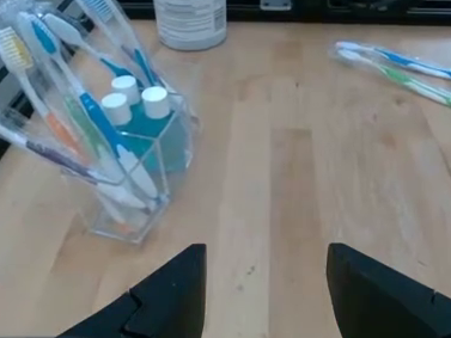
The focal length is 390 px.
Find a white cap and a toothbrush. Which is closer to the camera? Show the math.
White cap: pixel (156, 93), depth ≈ 34.3 cm
Toothbrush: pixel (430, 69), depth ≈ 52.7 cm
Comparison: 34.3 < 52.7
Closer to the camera: white cap
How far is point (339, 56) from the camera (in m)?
0.564
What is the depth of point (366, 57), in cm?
55.3
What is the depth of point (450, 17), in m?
0.617
